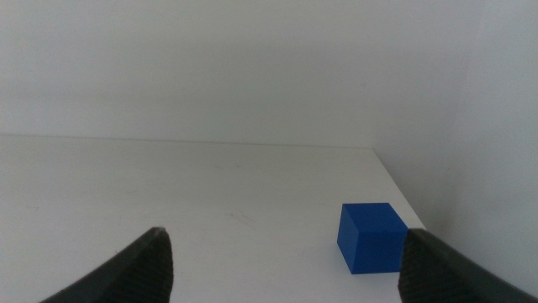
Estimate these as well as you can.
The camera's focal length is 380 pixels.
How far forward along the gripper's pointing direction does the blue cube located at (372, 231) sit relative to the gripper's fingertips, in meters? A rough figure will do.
0.21 m

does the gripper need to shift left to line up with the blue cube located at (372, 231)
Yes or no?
no

